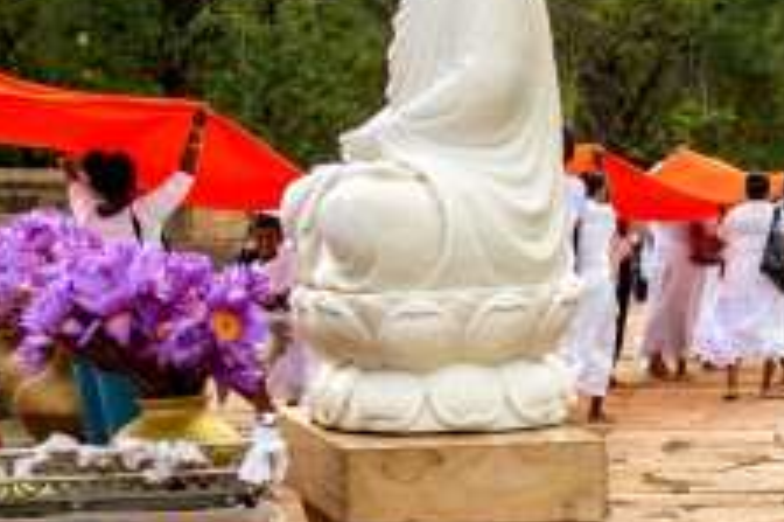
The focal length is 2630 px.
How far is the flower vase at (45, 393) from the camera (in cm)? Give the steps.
Edges: (48, 363), (47, 436)
Actual size ≈ 16.7 cm
Size in the image = √((48 - 47)² + (436 - 363)²) = 73 px
Depth = focal length · actual size / size in the image = 2630 · 16.7 / 73 = 601.7 cm
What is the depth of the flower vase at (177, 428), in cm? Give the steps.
Edges: (124, 427), (241, 451)
Actual size ≈ 24.0 cm
Size in the image = √((241 - 124)² + (451 - 427)²) = 119 px
Depth = focal length · actual size / size in the image = 2630 · 24.0 / 119 = 530.4 cm
